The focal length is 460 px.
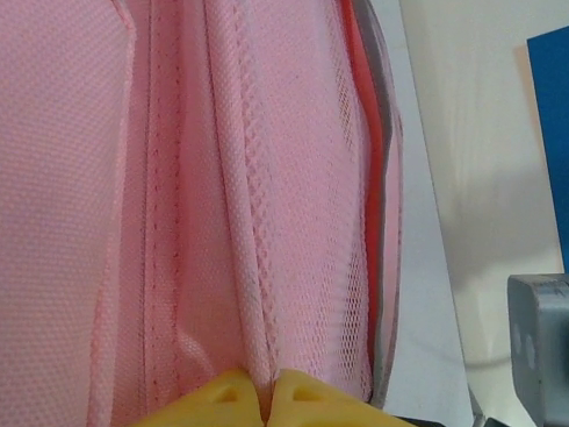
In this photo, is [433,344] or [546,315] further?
[433,344]

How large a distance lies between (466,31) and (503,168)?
0.594ft

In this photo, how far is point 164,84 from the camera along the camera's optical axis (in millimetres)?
104

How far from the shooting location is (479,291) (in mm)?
645

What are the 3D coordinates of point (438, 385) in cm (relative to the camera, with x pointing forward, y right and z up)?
(52.1, 17.5, -19.6)

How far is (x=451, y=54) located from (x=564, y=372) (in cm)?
57.0

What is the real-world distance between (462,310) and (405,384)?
26.2 centimetres

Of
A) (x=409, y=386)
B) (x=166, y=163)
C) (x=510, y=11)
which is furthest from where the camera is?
(x=510, y=11)

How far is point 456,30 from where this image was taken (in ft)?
1.991

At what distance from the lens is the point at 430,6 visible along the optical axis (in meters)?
0.618

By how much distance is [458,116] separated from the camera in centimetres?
62.3

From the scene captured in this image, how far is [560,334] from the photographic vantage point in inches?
4.94

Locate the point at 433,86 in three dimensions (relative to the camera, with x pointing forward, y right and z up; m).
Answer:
(0.631, 0.201, 0.171)

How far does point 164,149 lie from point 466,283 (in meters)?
0.627

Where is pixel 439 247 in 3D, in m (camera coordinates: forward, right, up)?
(0.595, 0.198, -0.044)

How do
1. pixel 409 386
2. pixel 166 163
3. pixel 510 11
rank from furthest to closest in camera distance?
pixel 510 11, pixel 409 386, pixel 166 163

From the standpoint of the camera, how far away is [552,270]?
1.948 ft

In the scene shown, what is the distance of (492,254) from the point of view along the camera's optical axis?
62.8 cm

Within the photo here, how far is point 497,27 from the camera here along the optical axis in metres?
0.584

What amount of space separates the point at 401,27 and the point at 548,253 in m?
0.341

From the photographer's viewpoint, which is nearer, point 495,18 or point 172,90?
point 172,90

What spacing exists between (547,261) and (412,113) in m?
0.258
